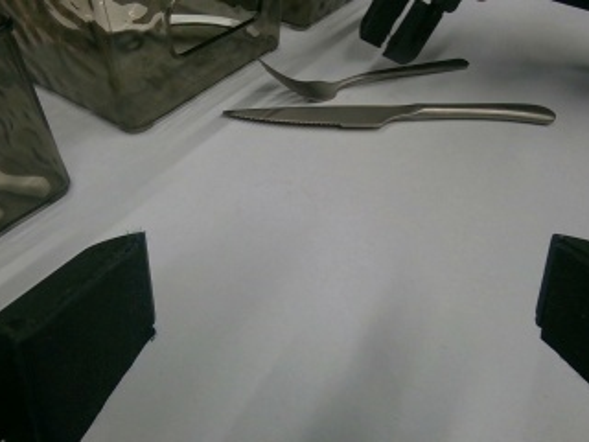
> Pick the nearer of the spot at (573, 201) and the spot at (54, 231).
The spot at (54, 231) is nearer the lens.
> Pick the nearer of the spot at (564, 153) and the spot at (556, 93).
The spot at (564, 153) is nearer the lens.
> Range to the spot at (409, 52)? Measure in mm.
That's 273 millimetres.
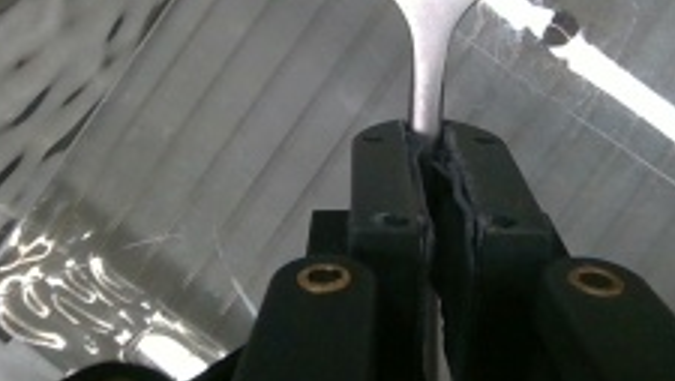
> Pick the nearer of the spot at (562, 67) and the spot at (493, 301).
The spot at (493, 301) is nearer the lens.
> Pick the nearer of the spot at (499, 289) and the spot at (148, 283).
The spot at (499, 289) is nearer the lens.
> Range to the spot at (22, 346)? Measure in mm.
That's 154 millimetres.
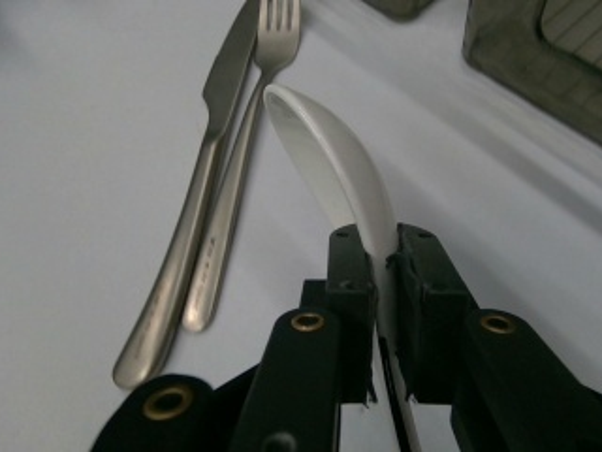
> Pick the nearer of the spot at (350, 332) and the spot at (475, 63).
The spot at (350, 332) is nearer the lens.
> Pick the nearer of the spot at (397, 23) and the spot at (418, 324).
The spot at (418, 324) is nearer the lens.
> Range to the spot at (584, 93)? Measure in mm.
That's 141 millimetres.
